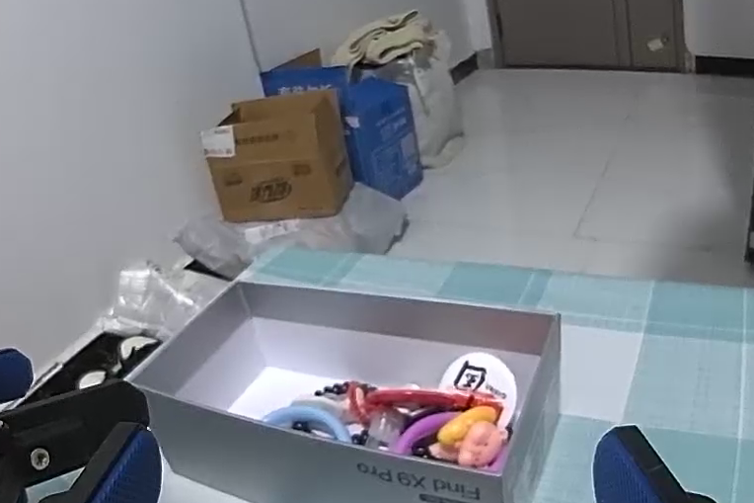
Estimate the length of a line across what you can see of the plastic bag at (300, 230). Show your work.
Physical size ≈ 48.7 cm
Endpoints: (183, 249), (405, 214)
Apparent size = √((405 − 183)² + (249 − 214)²) = 225 px
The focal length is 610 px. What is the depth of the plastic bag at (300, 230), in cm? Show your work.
Distance from the camera = focal length × physical size ÷ apparent size = 610 × 48.7 ÷ 225 = 132.0 cm
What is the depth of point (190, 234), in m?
1.259
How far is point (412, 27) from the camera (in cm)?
144.9
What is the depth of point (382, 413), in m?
0.284
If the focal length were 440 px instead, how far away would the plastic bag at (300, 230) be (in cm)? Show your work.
Distance from the camera = focal length × physical size ÷ apparent size = 440 × 48.7 ÷ 225 = 95.2 cm
